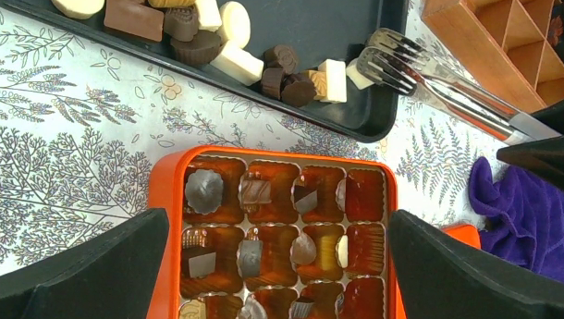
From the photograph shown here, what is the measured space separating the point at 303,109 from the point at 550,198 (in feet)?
1.31

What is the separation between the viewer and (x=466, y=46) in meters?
0.46

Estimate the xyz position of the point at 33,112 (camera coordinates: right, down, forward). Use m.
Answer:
(-0.148, -0.028, 0.236)

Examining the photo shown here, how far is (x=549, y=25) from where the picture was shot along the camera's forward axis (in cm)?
53.1

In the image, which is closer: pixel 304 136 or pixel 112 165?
pixel 112 165

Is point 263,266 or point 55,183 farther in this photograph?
point 263,266

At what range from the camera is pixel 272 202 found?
300mm

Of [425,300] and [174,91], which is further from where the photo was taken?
[174,91]

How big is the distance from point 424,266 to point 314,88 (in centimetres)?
23.0

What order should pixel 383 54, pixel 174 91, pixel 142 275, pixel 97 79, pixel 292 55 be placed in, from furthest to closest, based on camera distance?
pixel 383 54 → pixel 292 55 → pixel 174 91 → pixel 97 79 → pixel 142 275

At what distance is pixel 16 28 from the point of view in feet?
0.77

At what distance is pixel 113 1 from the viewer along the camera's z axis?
0.25 metres

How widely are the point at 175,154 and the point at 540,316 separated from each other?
0.715 ft

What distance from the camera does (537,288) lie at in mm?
75

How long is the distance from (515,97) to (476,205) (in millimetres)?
154

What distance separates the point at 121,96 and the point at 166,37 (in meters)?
0.06

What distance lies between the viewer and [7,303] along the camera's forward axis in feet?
0.21

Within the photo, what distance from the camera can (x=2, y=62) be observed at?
0.23 m

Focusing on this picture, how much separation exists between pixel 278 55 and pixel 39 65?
166 mm

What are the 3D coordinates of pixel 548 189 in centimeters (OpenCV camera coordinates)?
(35.8, 4.0, 52.7)

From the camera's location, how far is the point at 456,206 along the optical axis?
0.46m

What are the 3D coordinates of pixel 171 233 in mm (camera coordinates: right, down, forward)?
(-63, 42, 224)

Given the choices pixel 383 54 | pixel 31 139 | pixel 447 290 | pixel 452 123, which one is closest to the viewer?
pixel 447 290
